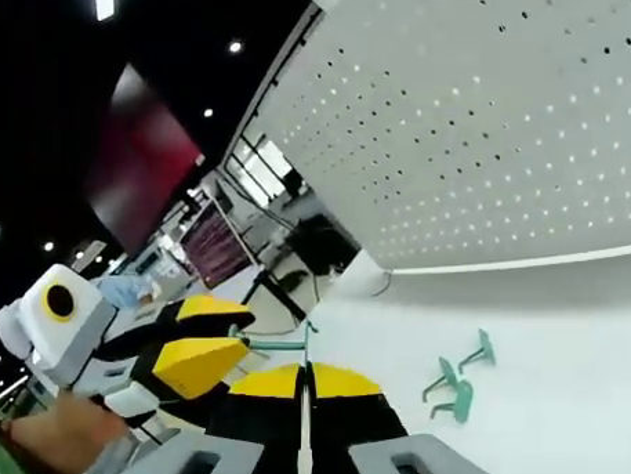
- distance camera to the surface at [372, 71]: 269 millimetres
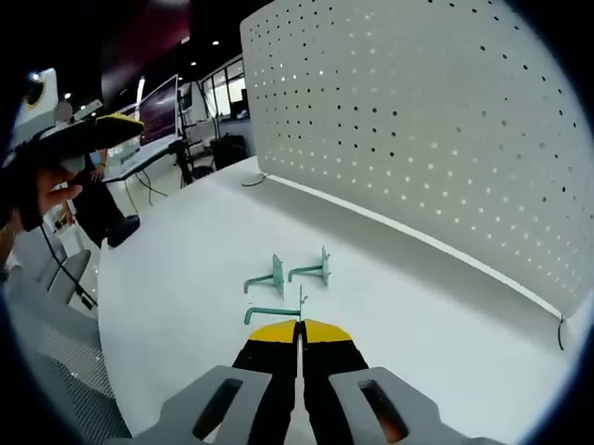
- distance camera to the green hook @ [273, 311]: 177 millimetres
